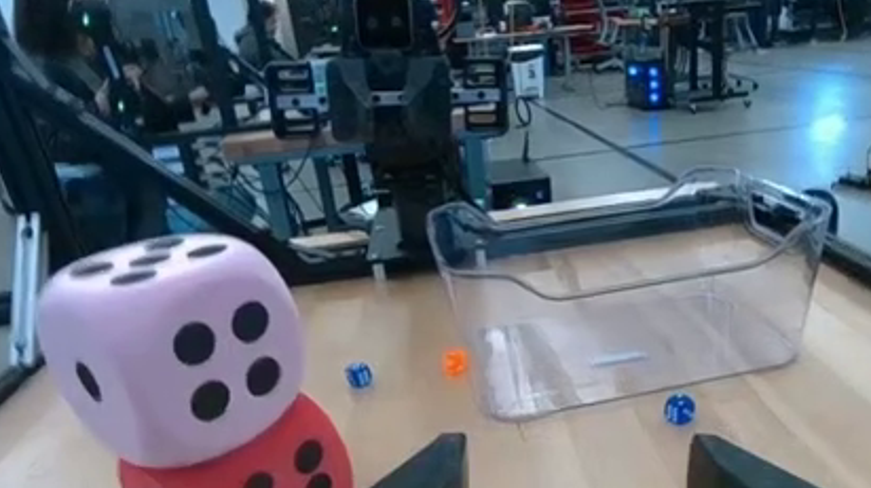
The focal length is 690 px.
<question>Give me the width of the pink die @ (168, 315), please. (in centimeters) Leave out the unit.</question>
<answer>10.1</answer>
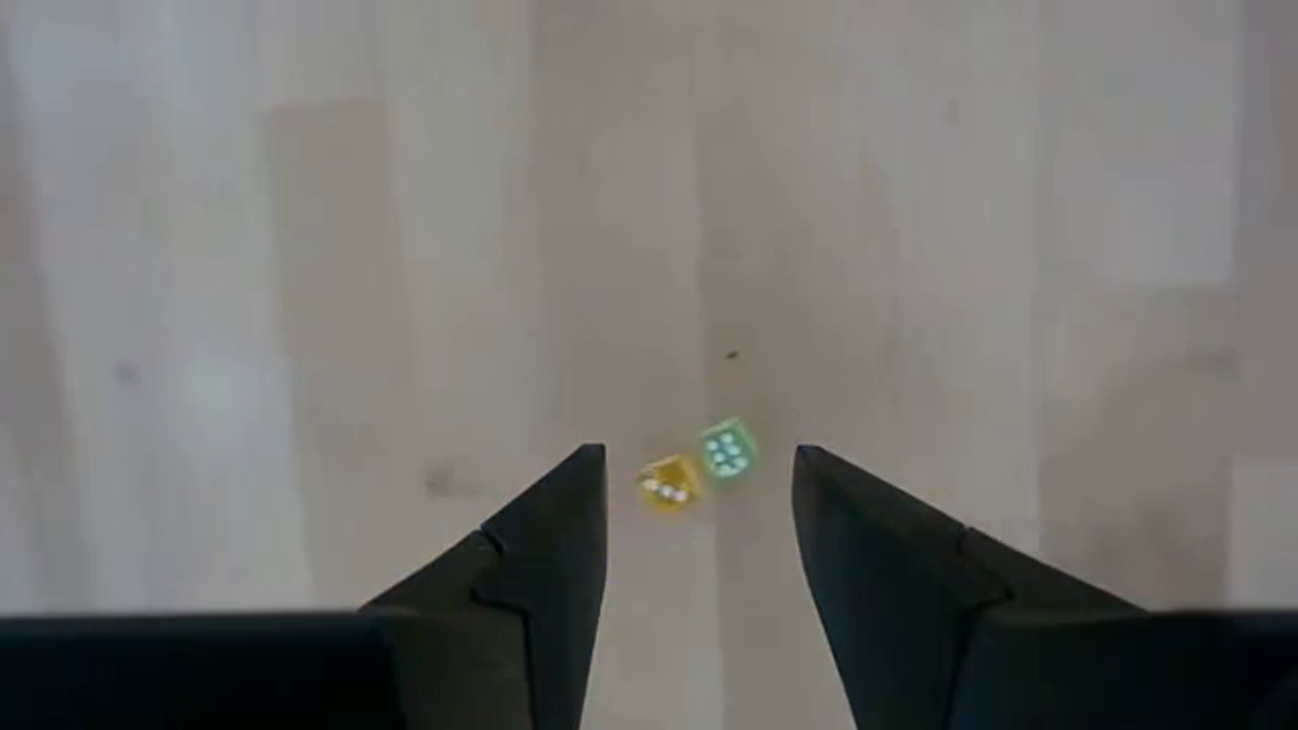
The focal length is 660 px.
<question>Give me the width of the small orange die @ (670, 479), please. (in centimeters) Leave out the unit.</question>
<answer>1.9</answer>
